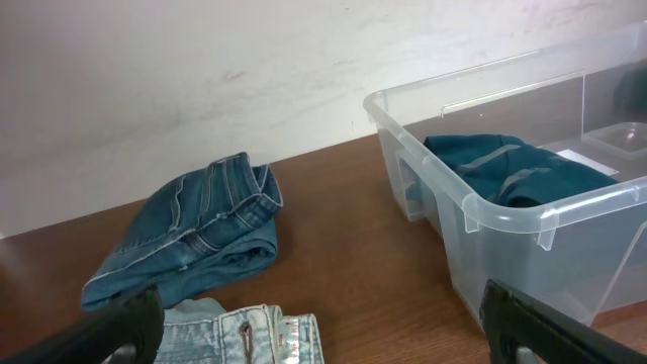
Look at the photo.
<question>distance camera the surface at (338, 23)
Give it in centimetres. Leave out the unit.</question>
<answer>54.2</answer>
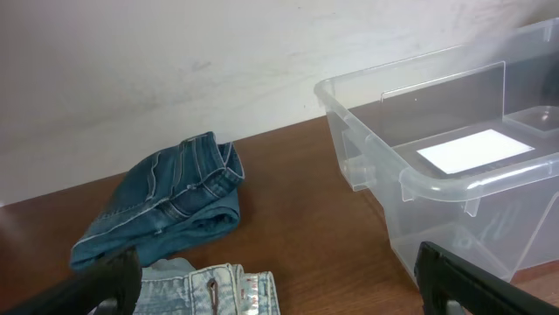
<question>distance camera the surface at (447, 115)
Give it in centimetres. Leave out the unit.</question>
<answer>43.6</answer>
